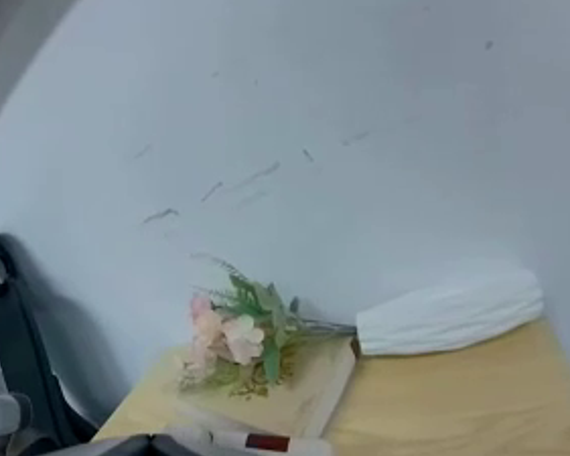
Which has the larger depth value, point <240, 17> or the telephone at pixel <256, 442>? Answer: point <240, 17>
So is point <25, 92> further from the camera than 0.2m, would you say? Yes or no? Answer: Yes
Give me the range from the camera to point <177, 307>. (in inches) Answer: 20.8
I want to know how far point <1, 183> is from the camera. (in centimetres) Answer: 53.9
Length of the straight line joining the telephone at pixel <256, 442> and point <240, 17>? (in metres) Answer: 0.444
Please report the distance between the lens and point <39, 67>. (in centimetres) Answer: 41.0
